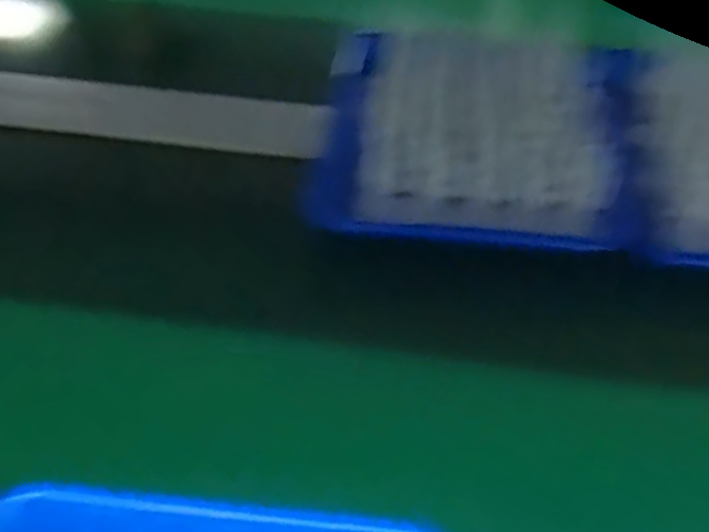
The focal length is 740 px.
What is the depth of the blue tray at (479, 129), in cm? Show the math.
Endpoints: (306, 187), (653, 216)
Physical size ≈ 30.7 cm
Apparent size = √((653 - 306)² + (216 - 187)²) = 348 px
Depth = focal length × physical size / apparent size = 740 × 30.7 / 348 = 65.3 cm
